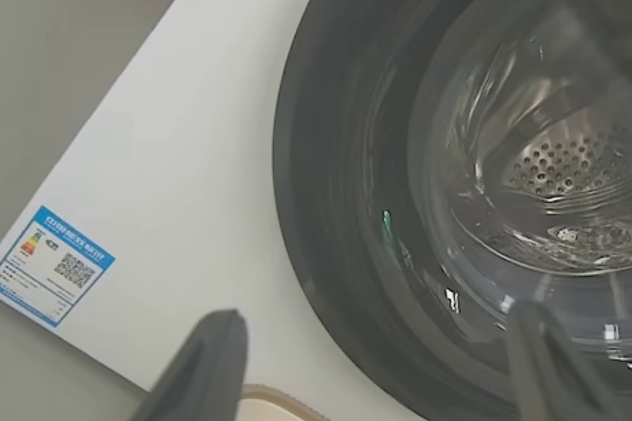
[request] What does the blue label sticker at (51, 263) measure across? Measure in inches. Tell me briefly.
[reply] About 2.6 inches, judging by the image.
